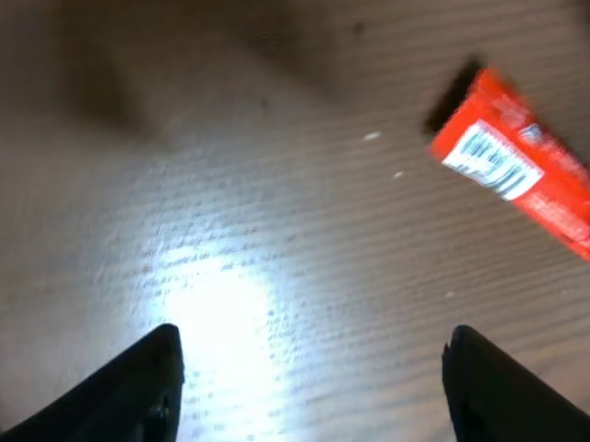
Before I do anything, I need to know how wide the barcode is. [mm] Leave out the unit. 17
Checking: how far is the barcode from my camera right now in mm? Leave out the unit. 159
